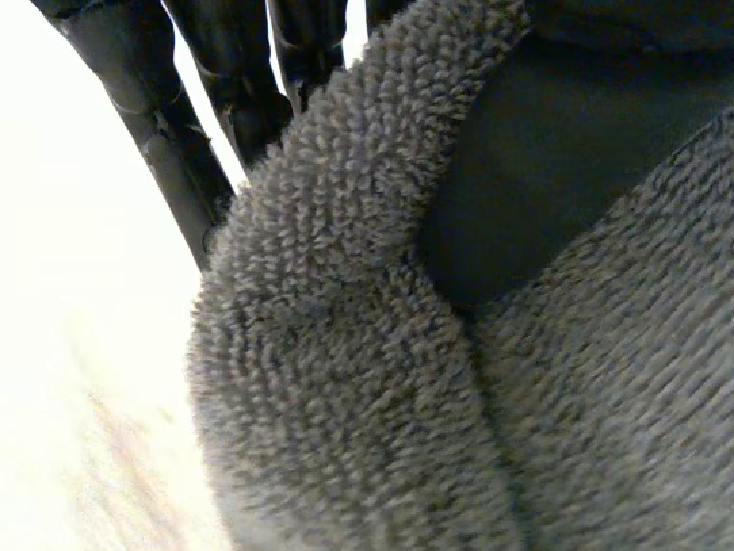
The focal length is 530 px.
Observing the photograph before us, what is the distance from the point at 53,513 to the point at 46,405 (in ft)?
0.351

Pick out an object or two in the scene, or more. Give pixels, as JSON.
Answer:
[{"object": "towel", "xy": [359, 397]}]

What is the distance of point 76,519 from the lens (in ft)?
1.753

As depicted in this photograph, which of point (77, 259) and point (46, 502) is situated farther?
point (77, 259)

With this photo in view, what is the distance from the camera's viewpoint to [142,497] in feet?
1.863

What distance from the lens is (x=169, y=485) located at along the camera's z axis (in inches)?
23.02

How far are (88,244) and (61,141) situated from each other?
140 mm

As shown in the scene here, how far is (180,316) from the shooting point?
661 mm

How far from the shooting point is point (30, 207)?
0.622m

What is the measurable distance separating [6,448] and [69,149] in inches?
13.99

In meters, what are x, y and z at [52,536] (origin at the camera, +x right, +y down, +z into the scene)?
(-0.304, 0.253, 0.520)

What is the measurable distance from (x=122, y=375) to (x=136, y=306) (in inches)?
3.29

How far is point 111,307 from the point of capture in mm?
626

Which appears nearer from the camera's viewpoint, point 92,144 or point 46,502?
point 46,502

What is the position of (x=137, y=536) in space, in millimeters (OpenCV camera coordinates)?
(-237, 270, 552)

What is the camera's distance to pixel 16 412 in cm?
54.5

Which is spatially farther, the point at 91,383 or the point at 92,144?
the point at 92,144

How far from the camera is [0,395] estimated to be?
54.4 cm
